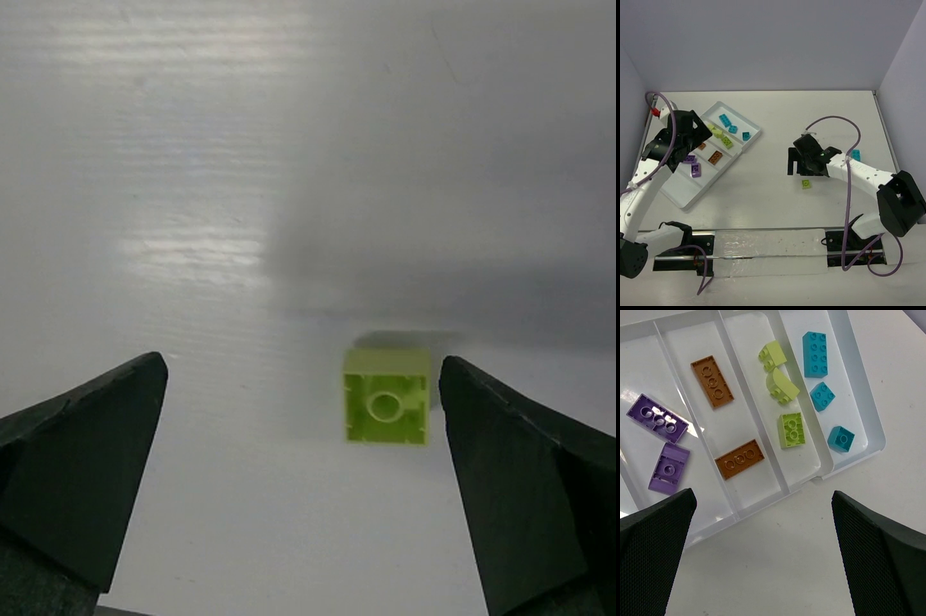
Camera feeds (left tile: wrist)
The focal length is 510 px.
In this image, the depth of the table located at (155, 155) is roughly 0.186 m.
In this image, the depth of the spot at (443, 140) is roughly 0.166 m.
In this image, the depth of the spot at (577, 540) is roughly 0.069 m.
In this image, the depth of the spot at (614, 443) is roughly 0.084 m.
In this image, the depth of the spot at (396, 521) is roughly 0.227 m.
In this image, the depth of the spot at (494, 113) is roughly 0.160 m.
